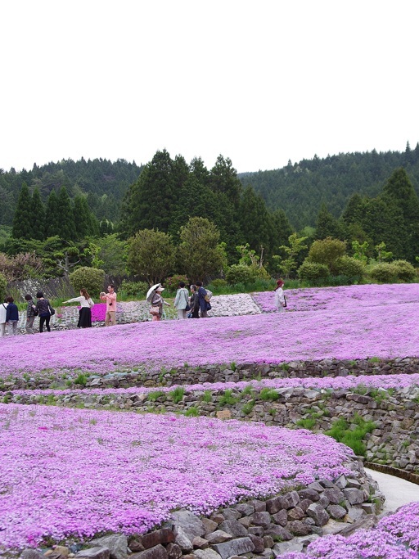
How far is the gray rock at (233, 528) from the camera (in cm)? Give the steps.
Edge pixels: (223, 521), (246, 535)
Physical span ~ 26.3 cm
Apparent span = sqrt((246 - 223)**2 + (535 - 521)**2) = 27 px
Focal length ~ 630 px
Depth = focal length * physical span / apparent span = 630 * 26.3 / 27 = 613.7 cm
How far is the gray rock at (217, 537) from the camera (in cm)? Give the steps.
Edge pixels: (206, 539), (231, 534)
Physical span ~ 23.3 cm
Apparent span = sqrt((231 - 206)**2 + (539 - 534)**2) = 25 px
Depth = focal length * physical span / apparent span = 630 * 23.3 / 25 = 587.2 cm
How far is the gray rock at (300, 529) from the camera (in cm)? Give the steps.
Edge pixels: (286, 528), (311, 526)
Physical span ~ 26.3 cm
Apparent span = sqrt((311 - 286)**2 + (528 - 526)**2) = 25 px
Depth = focal length * physical span / apparent span = 630 * 26.3 / 25 = 662.8 cm
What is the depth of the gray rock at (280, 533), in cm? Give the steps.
Edge pixels: (268, 525), (288, 540)
Physical span ~ 24.9 cm
Apparent span = sqrt((288 - 268)**2 + (540 - 525)**2) = 25 px
Depth = focal length * physical span / apparent span = 630 * 24.9 / 25 = 627.5 cm
